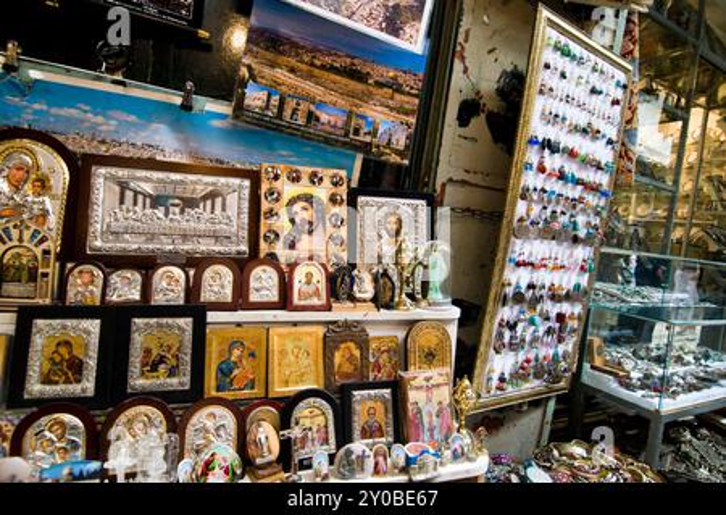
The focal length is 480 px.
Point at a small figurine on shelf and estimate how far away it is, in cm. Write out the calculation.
Position in the image: (438, 273)
Opposite edges: (438, 241), (439, 307)
Apparent span = √((439 - 438)² + (307 - 241)²) = 66 px
Real span ≈ 13.1 cm
Distance from the camera = focal length × real span / apparent span = 480 × 13.1 / 66 = 95.3 cm
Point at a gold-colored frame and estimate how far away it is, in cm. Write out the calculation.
Position in the image: (515, 199)
Opposite edges: (502, 406), (567, 25)
Apparent span = √((567 - 502)² + (406 - 25)²) = 387 px
Real span ≈ 81.1 cm
Distance from the camera = focal length × real span / apparent span = 480 × 81.1 / 387 = 100.6 cm
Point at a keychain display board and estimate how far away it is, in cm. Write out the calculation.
Position in the image: (552, 213)
Opposite edges: (520, 401), (584, 36)
Apparent span = √((584 - 520)² + (401 - 36)²) = 371 px
Real span ≈ 87.1 cm
Distance from the camera = focal length × real span / apparent span = 480 × 87.1 / 371 = 112.7 cm
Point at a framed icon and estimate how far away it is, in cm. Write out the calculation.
Position in the image: (62, 357)
Opposite edges: (8, 396), (112, 318)
Apparent span = √((112 - 8)² + (396 - 318)²) = 130 px
Real span ≈ 18.9 cm
Distance from the camera = focal length × real span / apparent span = 480 × 18.9 / 130 = 69.8 cm
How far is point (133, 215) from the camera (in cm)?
77.3
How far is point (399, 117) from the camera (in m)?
0.98
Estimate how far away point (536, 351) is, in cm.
117.0
